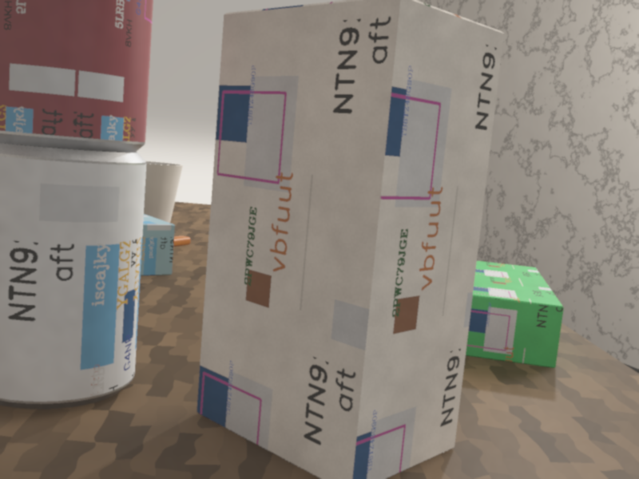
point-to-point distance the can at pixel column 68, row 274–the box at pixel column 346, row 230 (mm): 122
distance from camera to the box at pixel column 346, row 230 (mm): 241
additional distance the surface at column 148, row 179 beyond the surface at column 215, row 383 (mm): 614
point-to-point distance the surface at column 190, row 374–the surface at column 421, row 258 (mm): 157
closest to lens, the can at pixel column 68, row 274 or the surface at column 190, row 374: can at pixel column 68, row 274
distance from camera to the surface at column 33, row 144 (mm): 279
